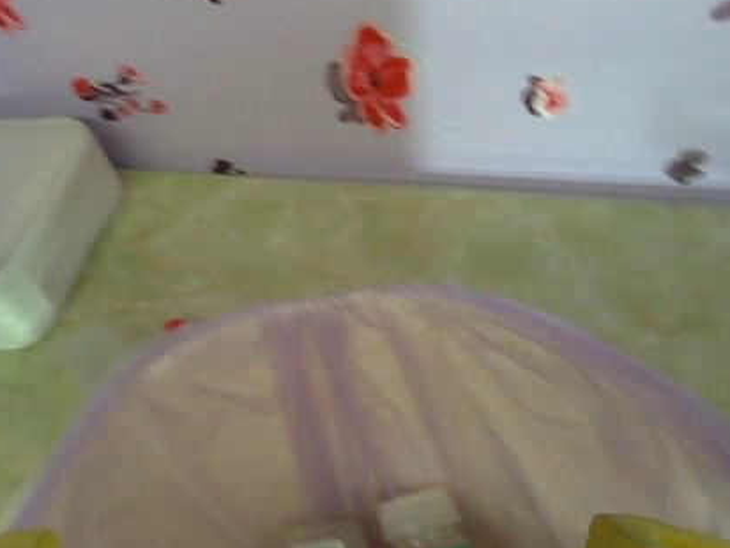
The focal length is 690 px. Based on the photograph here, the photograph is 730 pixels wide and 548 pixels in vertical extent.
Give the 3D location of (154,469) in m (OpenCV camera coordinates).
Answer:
(-0.089, 0.083, 0.283)

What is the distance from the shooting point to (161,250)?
0.725 m

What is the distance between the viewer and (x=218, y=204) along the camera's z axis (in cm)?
75.5

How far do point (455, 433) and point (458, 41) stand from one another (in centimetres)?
39.8

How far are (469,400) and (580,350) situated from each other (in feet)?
0.245

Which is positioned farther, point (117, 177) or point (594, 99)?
point (117, 177)

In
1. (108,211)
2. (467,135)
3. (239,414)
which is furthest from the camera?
(108,211)

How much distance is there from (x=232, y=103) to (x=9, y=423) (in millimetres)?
389

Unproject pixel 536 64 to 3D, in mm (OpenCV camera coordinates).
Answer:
(146, -180, 607)

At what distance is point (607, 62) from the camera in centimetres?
58.9

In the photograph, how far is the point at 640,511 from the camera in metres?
0.269

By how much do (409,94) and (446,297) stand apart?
1.456 feet

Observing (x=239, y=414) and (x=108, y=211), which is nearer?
(x=239, y=414)

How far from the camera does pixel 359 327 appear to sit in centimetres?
27.7

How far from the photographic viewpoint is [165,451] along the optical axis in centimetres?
28.2

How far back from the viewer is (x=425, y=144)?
705mm

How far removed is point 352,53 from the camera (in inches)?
25.33

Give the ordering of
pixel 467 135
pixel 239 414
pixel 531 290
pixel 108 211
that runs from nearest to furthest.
pixel 239 414 → pixel 531 290 → pixel 467 135 → pixel 108 211

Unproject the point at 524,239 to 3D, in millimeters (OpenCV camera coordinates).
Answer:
(147, -32, 655)

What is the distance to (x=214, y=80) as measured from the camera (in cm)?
70.8

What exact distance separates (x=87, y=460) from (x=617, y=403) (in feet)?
0.617

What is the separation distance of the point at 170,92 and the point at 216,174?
115 mm

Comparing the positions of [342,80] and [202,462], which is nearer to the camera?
[202,462]
